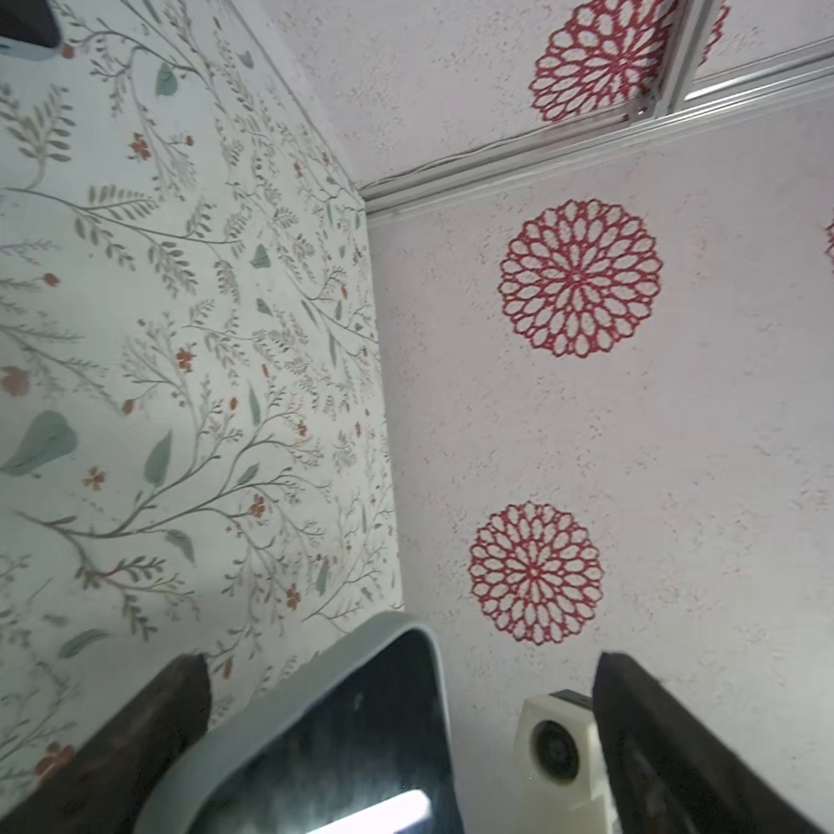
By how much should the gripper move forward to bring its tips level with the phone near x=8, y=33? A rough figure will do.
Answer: 18 centimetres
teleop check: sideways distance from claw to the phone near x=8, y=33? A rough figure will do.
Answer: left: 16 centimetres
